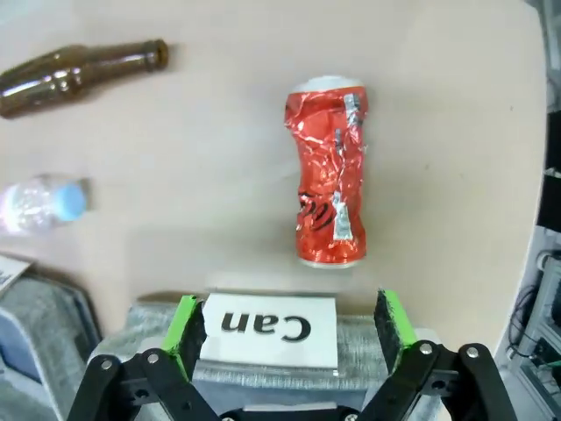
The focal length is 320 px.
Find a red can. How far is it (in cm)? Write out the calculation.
Location: (326, 107)
Endpoints: (326, 76), (326, 267)
Apparent span = 267 − 76 = 191 px
Actual span ≈ 12.6 cm
Depth = focal length × actual span ÷ apparent span = 320 × 12.6 ÷ 191 = 21.1 cm
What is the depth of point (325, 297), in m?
0.270
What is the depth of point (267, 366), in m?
0.202
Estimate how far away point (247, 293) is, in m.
0.276
